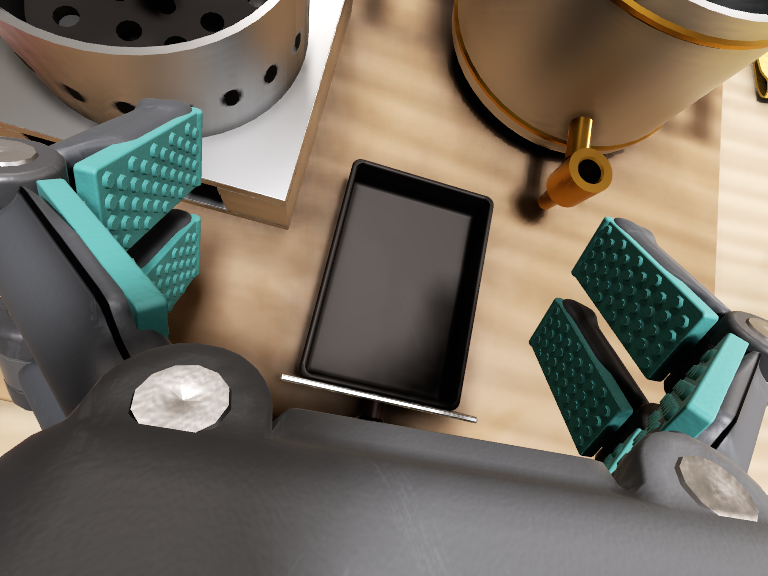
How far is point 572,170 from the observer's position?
0.210 m

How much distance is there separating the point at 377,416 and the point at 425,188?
0.404 feet

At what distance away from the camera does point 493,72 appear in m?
0.238

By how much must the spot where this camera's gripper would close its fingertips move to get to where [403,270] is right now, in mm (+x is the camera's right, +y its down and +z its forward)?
(8, 3, 110)

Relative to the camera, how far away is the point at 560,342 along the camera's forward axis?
0.131m

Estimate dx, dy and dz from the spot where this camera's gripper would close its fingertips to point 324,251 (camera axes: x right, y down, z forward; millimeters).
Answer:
(-36, -7, 108)

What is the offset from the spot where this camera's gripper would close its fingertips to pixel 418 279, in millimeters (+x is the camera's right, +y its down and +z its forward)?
(17, 8, 111)

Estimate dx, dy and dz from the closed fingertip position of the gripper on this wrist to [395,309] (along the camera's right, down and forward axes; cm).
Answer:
(0.4, 2.5, 10.5)

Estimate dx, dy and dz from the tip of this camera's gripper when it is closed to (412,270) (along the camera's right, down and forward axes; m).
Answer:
(0.013, 0.003, 0.111)

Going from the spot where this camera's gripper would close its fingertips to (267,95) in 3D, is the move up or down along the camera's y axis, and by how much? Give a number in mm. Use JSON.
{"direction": "up", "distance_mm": 74}

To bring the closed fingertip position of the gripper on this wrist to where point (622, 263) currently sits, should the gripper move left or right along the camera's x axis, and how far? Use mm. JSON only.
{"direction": "right", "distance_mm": 59}

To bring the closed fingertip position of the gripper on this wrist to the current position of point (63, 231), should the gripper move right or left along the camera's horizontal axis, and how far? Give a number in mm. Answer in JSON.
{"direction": "left", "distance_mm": 44}

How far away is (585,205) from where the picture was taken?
0.274 m

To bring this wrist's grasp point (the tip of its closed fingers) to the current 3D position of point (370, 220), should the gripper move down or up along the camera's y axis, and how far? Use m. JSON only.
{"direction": "up", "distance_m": 0.025}

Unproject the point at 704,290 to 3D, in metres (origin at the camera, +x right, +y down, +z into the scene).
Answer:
(0.071, 0.001, 0.094)

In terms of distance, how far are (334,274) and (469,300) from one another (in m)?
0.074

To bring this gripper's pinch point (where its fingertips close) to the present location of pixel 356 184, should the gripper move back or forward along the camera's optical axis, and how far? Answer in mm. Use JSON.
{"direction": "forward", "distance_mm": 114}

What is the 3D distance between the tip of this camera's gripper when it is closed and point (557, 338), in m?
0.059

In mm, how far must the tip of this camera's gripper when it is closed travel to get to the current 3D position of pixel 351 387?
95

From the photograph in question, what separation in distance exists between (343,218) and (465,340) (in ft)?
0.287
